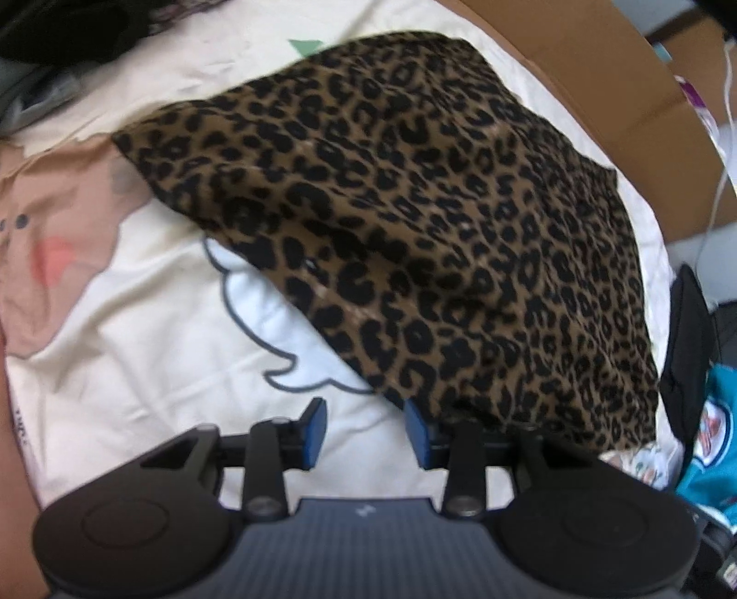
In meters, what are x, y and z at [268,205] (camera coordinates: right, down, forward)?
(-0.059, -0.072, 0.192)

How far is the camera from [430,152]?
24.8 centimetres

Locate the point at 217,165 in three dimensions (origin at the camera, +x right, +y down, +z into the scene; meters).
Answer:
(-0.090, -0.096, 0.176)

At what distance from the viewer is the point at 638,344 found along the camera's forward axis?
0.341m

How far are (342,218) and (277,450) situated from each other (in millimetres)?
144

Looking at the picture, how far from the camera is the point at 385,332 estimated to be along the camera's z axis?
0.707ft

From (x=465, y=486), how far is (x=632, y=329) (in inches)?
15.28

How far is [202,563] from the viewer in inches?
1.59

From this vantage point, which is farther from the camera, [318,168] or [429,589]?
[318,168]

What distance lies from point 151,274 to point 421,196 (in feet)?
0.628

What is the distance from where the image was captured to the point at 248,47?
0.695ft

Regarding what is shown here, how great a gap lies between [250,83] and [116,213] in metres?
0.139

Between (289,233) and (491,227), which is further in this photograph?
(491,227)

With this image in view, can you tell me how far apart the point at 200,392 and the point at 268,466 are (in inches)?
4.87

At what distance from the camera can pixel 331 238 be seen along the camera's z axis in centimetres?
20.6

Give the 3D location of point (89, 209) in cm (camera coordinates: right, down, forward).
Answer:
(-18.3, -7.6, 15.9)

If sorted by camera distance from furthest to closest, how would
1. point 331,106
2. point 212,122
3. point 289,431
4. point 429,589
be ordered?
point 331,106 > point 212,122 > point 289,431 > point 429,589

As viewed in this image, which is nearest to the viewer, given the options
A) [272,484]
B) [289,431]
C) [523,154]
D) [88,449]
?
[272,484]

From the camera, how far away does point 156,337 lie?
0.170 m

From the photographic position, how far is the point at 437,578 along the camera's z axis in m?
0.041

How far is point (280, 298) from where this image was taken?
205mm

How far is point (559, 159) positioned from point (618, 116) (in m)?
0.295
